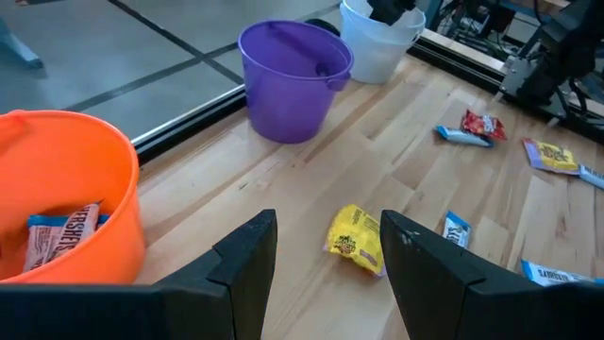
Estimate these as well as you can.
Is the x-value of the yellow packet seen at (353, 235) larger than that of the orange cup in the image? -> yes
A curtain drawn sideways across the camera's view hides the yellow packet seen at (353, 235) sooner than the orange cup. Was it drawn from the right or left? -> right
